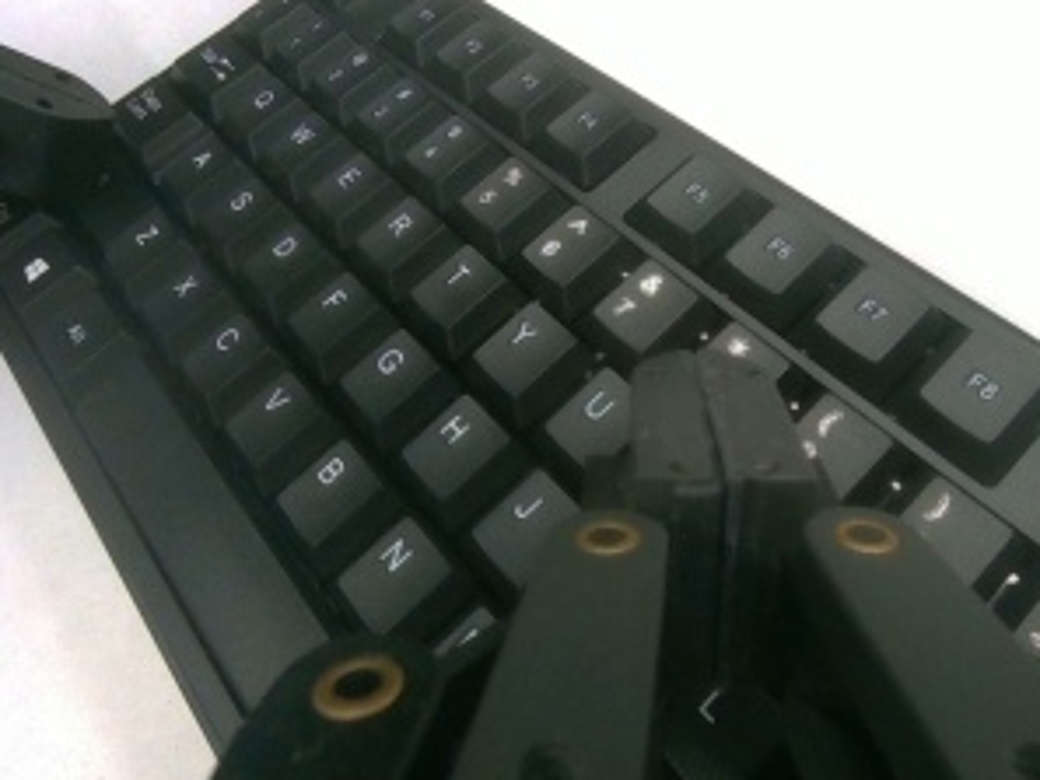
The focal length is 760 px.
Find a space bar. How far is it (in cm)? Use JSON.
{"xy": [253, 617], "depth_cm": 11.4}
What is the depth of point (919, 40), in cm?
17.7
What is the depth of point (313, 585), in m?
0.118
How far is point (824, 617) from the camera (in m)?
0.064
